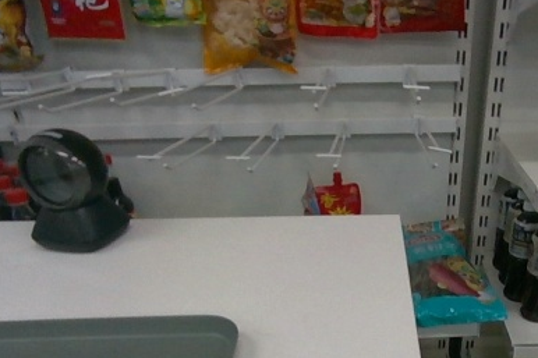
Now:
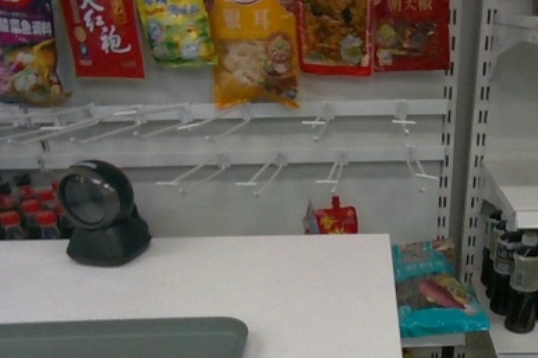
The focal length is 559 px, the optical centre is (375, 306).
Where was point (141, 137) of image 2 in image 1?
[120, 105]
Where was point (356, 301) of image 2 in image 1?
[364, 295]
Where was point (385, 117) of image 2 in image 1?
[392, 85]
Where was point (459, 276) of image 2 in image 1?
[470, 259]
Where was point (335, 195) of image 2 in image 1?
[337, 171]
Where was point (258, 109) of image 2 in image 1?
[252, 75]
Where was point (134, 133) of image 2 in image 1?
[111, 100]
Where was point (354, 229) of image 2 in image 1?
[357, 208]
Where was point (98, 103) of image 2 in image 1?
[74, 68]
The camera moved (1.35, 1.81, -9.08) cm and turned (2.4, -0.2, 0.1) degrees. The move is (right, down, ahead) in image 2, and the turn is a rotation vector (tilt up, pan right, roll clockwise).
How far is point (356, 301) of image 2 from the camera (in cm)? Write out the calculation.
Same point in image 1: (364, 295)
Lens distortion: small
Without the rotation = (364, 295) rotated by (-2.4, 0.2, -0.1) degrees = (366, 318)
Shift in y = 318 - 301 = 17 px
Pixels from centre = 318 - 306 = 12 px
Depth = (focal length * move down - pixels from centre * move ahead) / shift = (559 * 1.81 - 12 * (-9.08)) / 17 = (1011.79 - (-108.96)) / 17 = 1120.75 / 17 = 65.9 cm
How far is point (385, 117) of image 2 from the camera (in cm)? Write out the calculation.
Same point in image 1: (392, 85)
Lens distortion: small
Without the rotation = (392, 85) rotated by (-2.4, 0.2, -0.1) degrees = (393, 112)
Shift in x = 393 - 385 = 8 px, too small to triangulate
Depth by eye ≈ 118.7 cm
